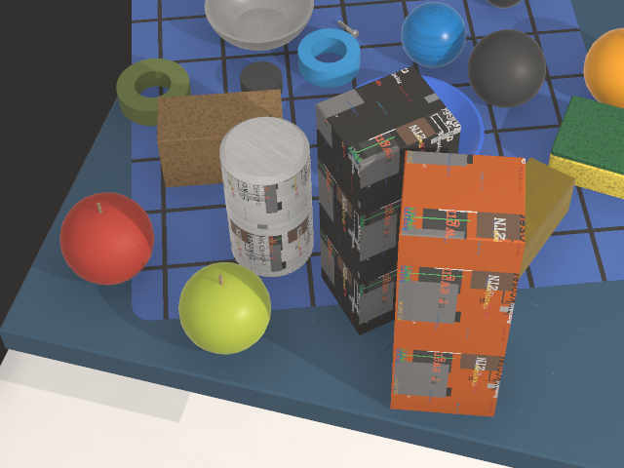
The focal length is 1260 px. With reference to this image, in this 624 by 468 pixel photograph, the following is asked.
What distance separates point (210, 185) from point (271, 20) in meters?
0.20

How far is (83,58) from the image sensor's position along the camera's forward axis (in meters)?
1.80

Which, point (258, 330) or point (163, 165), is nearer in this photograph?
point (258, 330)

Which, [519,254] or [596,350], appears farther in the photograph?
[596,350]

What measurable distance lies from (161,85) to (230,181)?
0.24m

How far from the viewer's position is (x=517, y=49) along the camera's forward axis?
105.4 cm

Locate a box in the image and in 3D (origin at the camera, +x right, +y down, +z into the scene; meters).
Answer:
(371, 185), at (0.039, -0.032, 0.827)

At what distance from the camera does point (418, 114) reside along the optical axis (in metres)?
0.83

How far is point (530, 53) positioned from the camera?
1.06 metres

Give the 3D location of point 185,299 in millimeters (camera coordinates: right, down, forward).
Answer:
(-92, 48, 926)

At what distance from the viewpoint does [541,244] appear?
100.4cm

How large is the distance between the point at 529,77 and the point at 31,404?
92.0cm

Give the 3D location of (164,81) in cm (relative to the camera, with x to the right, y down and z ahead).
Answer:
(-13.1, -13.5, 112.2)

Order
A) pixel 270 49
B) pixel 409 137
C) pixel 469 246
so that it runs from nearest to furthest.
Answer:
pixel 469 246, pixel 409 137, pixel 270 49

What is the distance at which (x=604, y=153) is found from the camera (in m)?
1.02

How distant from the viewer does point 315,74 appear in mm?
1114

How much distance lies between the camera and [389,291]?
937 mm

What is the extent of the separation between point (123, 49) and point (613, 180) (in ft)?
3.58
